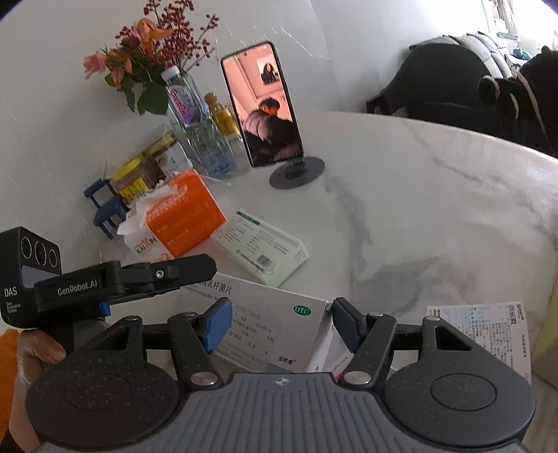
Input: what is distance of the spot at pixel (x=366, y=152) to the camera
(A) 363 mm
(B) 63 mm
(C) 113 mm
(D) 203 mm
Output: (A)
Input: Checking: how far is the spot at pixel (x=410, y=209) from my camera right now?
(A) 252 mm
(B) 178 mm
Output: (A)
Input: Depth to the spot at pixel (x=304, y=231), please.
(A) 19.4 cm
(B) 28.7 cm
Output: (B)
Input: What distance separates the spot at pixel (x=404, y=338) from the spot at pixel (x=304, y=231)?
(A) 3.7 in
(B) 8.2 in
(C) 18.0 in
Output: (B)
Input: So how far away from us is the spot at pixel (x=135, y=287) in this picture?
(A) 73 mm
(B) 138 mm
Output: (B)
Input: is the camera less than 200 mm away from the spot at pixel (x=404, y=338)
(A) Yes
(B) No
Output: (A)
